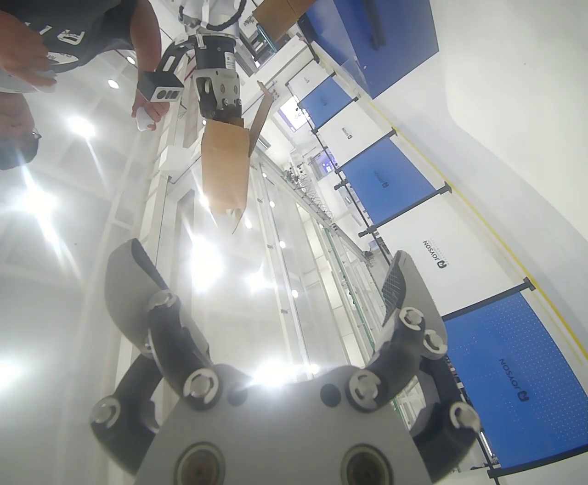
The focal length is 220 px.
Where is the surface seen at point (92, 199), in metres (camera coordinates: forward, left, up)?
(4.491, 4.141, 0.912)

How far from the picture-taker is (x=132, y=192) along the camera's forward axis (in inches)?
211.26

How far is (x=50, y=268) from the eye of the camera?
11.601ft

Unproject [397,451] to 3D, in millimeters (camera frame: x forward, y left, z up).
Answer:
(48, -26, -49)

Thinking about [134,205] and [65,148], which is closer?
[65,148]

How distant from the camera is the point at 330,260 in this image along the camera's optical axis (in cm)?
654.3

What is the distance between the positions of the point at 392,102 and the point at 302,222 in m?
4.90

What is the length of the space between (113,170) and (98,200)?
0.93m

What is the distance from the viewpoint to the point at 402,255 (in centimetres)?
11.1

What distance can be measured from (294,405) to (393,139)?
4.35 m

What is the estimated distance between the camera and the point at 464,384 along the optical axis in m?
2.21

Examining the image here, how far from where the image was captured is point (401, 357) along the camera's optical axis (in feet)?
0.23

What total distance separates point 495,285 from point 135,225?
6.68 m

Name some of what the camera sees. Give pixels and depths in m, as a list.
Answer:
- carton (225, 170): 0.320 m

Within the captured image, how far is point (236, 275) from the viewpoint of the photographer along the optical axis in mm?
5170

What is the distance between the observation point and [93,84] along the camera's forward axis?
5.04 meters

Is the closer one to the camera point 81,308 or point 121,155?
point 81,308

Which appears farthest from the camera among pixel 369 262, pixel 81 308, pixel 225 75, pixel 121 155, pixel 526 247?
pixel 369 262
